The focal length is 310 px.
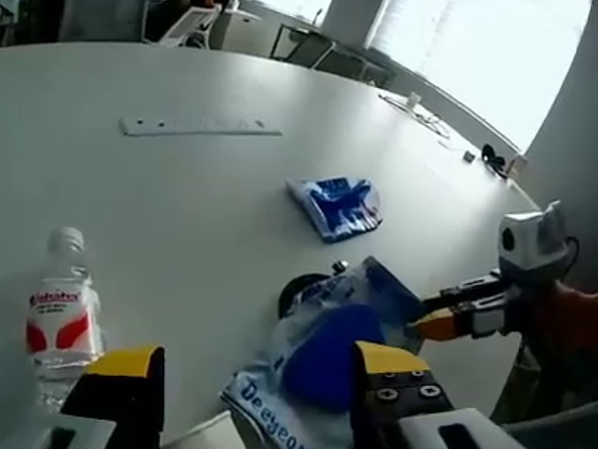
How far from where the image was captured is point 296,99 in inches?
31.09

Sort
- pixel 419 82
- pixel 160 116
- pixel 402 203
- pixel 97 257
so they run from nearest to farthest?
1. pixel 97 257
2. pixel 160 116
3. pixel 402 203
4. pixel 419 82

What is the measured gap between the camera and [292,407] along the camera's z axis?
20.0 cm

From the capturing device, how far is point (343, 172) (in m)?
0.551

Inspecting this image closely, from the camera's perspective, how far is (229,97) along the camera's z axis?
2.031 feet

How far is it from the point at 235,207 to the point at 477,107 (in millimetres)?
2426

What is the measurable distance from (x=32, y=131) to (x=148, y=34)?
5.794 ft

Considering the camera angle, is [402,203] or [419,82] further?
[419,82]

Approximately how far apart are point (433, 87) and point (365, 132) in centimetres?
193.6

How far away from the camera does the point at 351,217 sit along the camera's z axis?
0.427 m

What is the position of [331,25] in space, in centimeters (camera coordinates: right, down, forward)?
(40.7, -203.9, 272.7)

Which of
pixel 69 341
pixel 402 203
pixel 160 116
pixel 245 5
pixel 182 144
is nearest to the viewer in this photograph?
pixel 69 341

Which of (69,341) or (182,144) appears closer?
(69,341)

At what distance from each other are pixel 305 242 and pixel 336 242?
0.151 feet

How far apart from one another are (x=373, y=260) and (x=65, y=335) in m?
0.284

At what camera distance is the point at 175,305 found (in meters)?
0.236

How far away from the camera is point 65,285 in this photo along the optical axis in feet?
0.495

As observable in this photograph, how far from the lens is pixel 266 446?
160mm

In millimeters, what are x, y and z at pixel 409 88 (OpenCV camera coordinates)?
(989, -1145, 2377)

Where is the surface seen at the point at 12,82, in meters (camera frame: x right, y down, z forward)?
(-0.555, -0.280, 0.361)

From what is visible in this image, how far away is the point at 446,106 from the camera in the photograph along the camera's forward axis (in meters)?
2.189

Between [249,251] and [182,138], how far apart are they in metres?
0.228

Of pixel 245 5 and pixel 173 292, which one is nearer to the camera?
pixel 173 292
